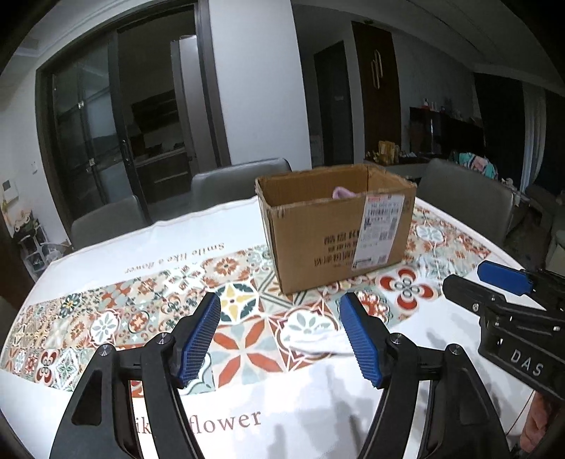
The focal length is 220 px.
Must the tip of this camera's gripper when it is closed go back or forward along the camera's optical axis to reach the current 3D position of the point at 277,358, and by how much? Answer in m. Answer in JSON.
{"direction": "forward", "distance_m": 0.114}

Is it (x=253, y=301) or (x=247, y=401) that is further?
(x=253, y=301)

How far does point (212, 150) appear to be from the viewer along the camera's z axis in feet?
4.60

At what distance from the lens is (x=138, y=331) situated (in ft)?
0.94

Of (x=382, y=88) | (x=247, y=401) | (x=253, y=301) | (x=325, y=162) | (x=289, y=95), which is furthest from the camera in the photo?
(x=325, y=162)

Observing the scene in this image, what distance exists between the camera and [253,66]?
42.75 inches

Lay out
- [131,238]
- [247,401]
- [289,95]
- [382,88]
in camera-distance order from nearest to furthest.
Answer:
[247,401] < [131,238] < [289,95] < [382,88]

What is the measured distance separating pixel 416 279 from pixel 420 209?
305 mm

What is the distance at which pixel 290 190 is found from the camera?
0.39 metres

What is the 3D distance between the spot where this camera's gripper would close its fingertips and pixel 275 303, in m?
0.20

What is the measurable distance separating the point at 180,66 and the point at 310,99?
2.62m

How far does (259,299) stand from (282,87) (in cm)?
143.6

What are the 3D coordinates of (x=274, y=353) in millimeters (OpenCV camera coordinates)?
(-6, 144, 250)

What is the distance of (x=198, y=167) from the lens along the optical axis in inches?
60.44

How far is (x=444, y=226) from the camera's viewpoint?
438 mm

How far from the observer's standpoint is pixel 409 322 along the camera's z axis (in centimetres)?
25.2

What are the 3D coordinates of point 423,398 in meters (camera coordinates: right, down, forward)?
(0.165, 0.181, 0.157)

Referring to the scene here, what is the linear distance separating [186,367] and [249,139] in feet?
4.87

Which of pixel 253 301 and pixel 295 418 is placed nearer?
pixel 295 418

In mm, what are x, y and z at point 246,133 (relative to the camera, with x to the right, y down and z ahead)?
(-225, -717, 1321)

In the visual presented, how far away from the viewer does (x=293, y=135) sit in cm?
141.3

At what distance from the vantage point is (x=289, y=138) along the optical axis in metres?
1.42

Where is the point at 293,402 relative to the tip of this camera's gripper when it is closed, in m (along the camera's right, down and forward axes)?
(0.016, 0.144, 0.061)

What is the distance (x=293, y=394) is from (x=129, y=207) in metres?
0.78

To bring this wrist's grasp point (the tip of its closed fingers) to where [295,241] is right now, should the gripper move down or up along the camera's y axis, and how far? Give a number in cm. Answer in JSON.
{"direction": "up", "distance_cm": 3.3}

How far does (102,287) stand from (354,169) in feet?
2.08
